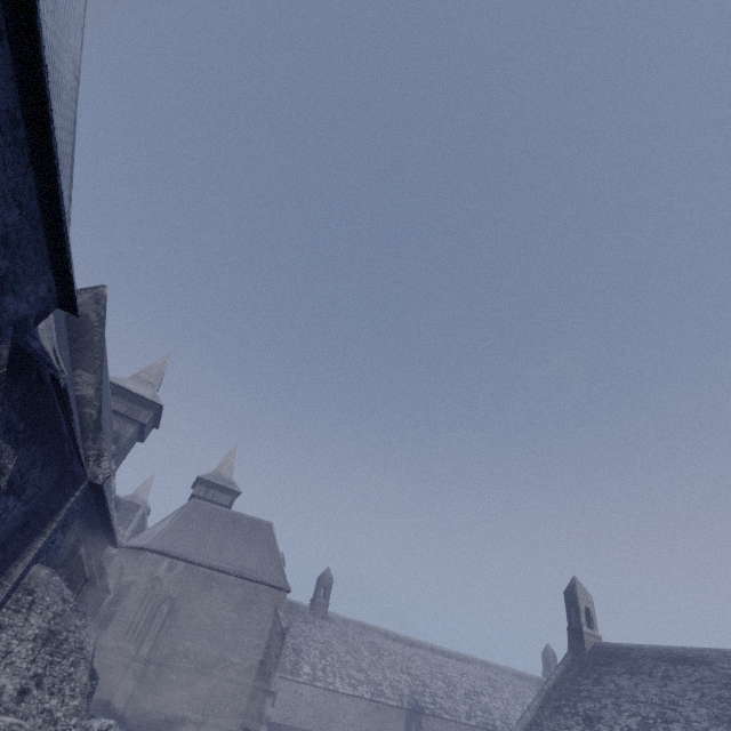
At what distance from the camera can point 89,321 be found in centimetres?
1367

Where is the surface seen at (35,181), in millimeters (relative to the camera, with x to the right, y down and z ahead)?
(-3733, -2090, 4141)

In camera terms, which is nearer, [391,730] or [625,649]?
[625,649]

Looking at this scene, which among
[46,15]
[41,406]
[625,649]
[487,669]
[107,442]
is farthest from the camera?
[487,669]

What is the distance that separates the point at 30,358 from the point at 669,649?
109 ft

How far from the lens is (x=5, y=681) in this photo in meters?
8.84

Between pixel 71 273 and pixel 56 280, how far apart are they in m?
0.26

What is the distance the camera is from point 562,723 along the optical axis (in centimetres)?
2048

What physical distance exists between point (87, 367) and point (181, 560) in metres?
17.8

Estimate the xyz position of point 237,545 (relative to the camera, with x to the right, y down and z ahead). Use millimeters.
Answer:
(-9641, 13497, 27422)

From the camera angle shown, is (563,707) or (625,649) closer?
(563,707)

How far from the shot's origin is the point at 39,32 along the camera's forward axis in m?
3.14

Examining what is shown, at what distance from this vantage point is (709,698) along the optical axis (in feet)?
57.9

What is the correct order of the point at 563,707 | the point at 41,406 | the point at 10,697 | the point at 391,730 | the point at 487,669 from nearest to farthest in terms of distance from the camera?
the point at 41,406 < the point at 10,697 < the point at 563,707 < the point at 391,730 < the point at 487,669

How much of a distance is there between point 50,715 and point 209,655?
16.6m

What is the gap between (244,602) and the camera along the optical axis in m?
24.5

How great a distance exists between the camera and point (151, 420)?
25.5 metres

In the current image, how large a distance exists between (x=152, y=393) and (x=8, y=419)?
2064 centimetres

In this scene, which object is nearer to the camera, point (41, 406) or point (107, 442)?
point (41, 406)

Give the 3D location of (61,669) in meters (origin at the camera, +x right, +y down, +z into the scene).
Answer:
(-7.72, 7.72, 9.27)

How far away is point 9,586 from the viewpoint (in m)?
9.32

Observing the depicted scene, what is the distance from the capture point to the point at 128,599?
2277cm

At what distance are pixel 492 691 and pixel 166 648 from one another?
4018 cm
